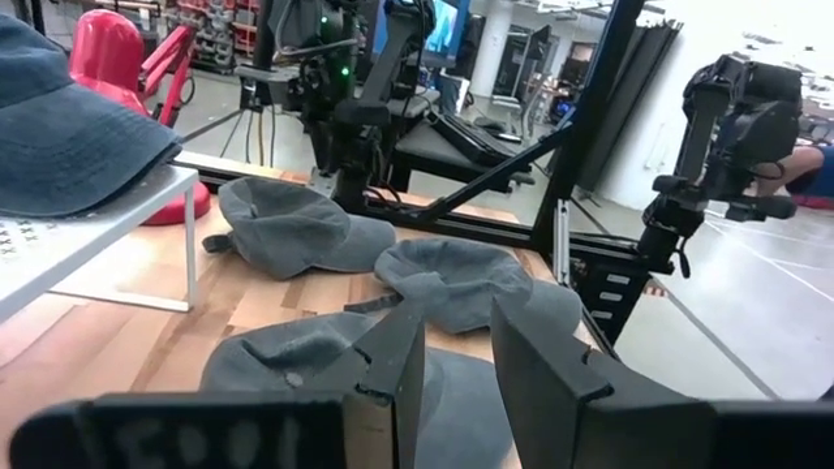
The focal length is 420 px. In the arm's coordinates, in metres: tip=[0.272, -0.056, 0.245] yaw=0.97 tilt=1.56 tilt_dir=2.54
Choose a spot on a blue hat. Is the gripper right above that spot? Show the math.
Blue hat: at (80, 143)
Where the gripper would land: below the image
Offset right in the image ≈ -0.229 m
Offset up in the image ≈ 0.177 m
Image right, in the arm's axes = (cos(yaw), sin(yaw)) = (cos(0.97), sin(0.97)) = (0.565, 0.825)
Image up, in the arm's axes = (-sin(yaw), cos(yaw)) = (-0.825, 0.565)
Move = offset right · image right + offset up · image up = -0.229 · (0.565, 0.825) + 0.177 · (-0.825, 0.565) = (-0.275, -0.089) m
Goal = tip + move = (0.272, -0.056) + (-0.275, -0.089) = (-0.003, -0.145) m
Length of the move = √((-0.275)² + (-0.089)²) = 0.289 m
Lined up (within 0.02 m)? 0.289 ≥ 0.02, so no
